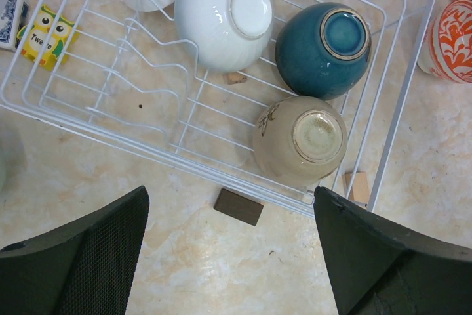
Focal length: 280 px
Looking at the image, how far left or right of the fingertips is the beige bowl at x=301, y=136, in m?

It comes to 0.076 meters to the right.

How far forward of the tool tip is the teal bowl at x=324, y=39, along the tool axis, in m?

Something like 0.222 meters.

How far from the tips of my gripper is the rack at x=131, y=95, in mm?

279 millimeters from the fingertips.

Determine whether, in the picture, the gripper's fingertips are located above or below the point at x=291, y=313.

In the picture, the gripper's fingertips are above the point at x=291, y=313.

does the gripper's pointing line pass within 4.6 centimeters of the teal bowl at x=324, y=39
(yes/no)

No

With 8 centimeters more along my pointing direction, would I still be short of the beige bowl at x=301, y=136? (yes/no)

Yes

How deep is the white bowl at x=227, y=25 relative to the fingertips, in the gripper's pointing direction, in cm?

20.2 centimeters in the pointing direction.

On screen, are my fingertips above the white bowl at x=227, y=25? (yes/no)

No.

